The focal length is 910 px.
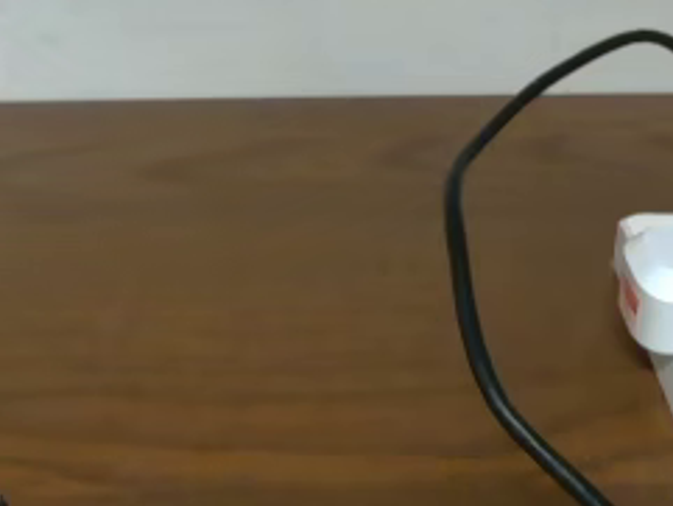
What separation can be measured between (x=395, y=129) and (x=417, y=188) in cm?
7.8

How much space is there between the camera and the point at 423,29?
58.8 centimetres

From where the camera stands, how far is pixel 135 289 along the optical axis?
432 millimetres

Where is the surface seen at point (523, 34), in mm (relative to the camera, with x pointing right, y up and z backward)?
(124, 144, -587)

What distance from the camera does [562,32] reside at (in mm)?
585

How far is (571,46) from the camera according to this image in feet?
1.933

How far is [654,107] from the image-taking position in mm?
576

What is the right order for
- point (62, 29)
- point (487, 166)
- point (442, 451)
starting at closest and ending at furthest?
point (442, 451) → point (487, 166) → point (62, 29)

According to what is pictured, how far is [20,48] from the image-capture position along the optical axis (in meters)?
0.607

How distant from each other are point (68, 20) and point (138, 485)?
36.6 cm

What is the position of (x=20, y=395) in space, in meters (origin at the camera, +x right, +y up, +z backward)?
(-0.123, -0.056, -0.372)

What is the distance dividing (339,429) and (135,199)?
0.218 m

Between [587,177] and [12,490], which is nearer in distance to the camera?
[12,490]

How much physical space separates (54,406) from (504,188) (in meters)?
0.257

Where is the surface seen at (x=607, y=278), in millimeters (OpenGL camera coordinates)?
(128, -12, -417)

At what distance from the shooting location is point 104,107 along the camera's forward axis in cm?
61.5

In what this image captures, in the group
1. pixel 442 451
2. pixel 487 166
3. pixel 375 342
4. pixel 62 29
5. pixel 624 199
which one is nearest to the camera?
pixel 442 451

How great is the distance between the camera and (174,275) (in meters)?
0.439

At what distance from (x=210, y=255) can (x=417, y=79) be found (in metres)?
0.226

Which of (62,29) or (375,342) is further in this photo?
(62,29)

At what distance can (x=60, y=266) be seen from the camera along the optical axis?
0.452 m

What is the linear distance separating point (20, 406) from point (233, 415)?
0.084m
